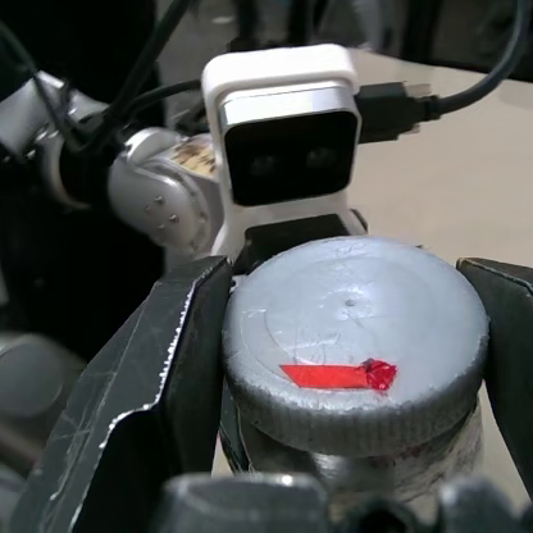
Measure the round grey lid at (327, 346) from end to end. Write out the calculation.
True span ≈ 4.2 cm
Edge pixels: (224, 346), (484, 346)
Apparent span = 484 - 224 = 260 px
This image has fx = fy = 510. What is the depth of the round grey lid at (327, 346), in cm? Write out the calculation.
Distance = focal length * true span / apparent span = 510 * 4.2 / 260 = 8.2 cm
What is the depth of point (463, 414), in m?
0.080
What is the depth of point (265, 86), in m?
0.145
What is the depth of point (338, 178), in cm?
16.9
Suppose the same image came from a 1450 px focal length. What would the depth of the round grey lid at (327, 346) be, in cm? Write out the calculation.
Distance = focal length * true span / apparent span = 1450 * 4.2 / 260 = 23.4 cm
